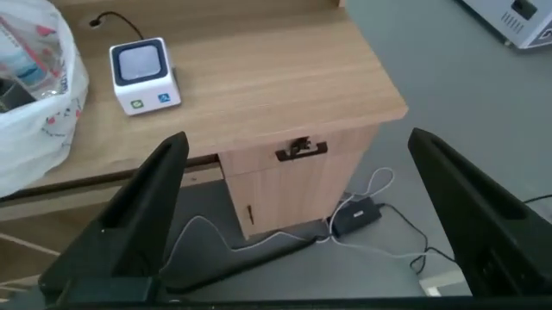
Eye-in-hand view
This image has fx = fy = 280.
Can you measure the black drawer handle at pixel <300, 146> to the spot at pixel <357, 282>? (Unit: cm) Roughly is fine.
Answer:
about 74 centimeters
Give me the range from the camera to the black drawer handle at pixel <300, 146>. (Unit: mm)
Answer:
about 561 millimeters
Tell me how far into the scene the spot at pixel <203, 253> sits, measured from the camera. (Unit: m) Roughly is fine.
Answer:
about 1.03 meters
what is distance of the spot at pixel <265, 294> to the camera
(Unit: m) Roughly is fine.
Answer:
about 1.01 meters
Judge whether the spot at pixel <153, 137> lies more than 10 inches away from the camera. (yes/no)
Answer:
yes
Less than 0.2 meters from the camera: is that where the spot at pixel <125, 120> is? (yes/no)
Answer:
no
